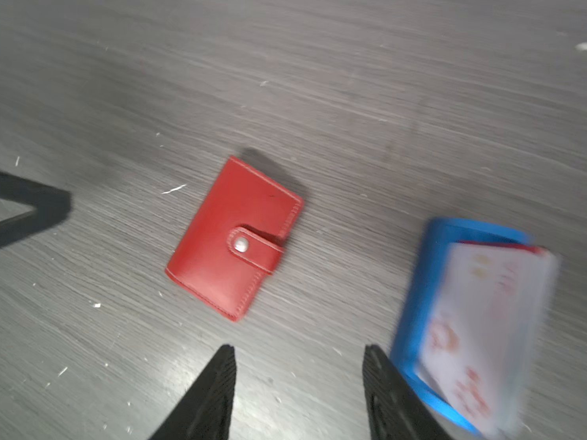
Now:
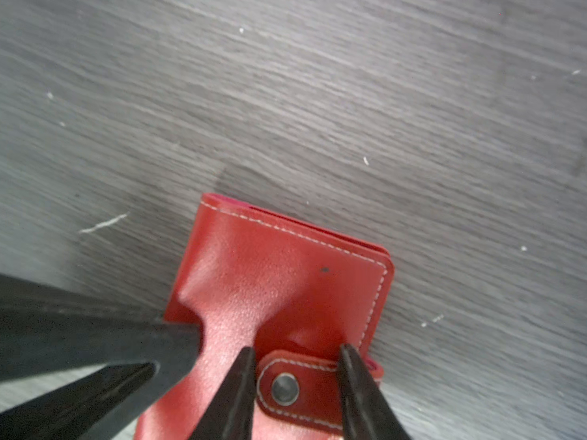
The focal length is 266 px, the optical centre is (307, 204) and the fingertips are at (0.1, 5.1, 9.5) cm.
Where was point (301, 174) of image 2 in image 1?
[265, 164]
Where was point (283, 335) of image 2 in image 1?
[246, 221]
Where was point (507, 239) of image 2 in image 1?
[355, 191]
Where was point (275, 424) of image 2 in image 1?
[234, 259]
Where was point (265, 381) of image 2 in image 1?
[233, 239]
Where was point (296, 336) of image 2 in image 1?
[251, 223]
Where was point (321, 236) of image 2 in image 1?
[272, 181]
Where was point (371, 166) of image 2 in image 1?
[296, 161]
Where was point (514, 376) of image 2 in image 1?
[362, 256]
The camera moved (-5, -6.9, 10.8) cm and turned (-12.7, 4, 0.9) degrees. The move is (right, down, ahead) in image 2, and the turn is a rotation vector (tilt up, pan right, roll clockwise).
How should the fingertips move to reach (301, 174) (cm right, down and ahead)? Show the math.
Same point in image 1: (265, 164)
Lens distortion: small
With the camera's turn undone = (265, 164) rotated by (12.7, -4, -0.9) degrees = (241, 100)
Parallax in y = 100 - 174 = -74 px
Pixels from centre = 100 - 204 = -104 px
Depth = (focal length * move down - pixels from centre * move ahead) / parallax = (266 * (-6.9) - (-104) * 10.8) / (-74) = (-1835.4 - (-1123.2)) / (-74) = -712.2 / (-74) = 9.6 cm
Right of the camera = (x - centre x) * depth / focal length = (301 - 307) * 9.6 / 266 = -0.2 cm
Down from the camera = (y - centre y) * depth / focal length = (174 - 204) * 9.6 / 266 = -1.1 cm
From the fingertips = (right, down, depth) - fingertips = (-0.2, -1.1, 9.6) - (0.1, 5.1, 9.5) = (-0.3, -6.2, 0.1) cm
Is that point where the fingertips would close? no
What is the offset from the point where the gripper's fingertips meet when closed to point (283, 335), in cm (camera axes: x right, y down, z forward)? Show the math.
Same point in image 1: (246, 221)
Lens distortion: small
With the camera's turn undone = (246, 221) rotated by (12.7, -4, -0.9) degrees = (225, 163)
Parallax in y = 163 - 335 = -172 px
Pixels from centre = 163 - 204 = -41 px
Depth = (focal length * move down - pixels from centre * move ahead) / parallax = (266 * (-6.9) - (-41) * 10.8) / (-172) = (-1835.4 - (-442.8)) / (-172) = -1392.6 / (-172) = 8.1 cm
Right of the camera: about -0.7 cm
Down from the camera: about 3.7 cm
From the fingertips = (right, down, depth) - fingertips = (-0.7, 3.7, 8.1) - (0.1, 5.1, 9.5) = (-0.8, -1.4, -1.4) cm
Is that point where the fingertips would close? no
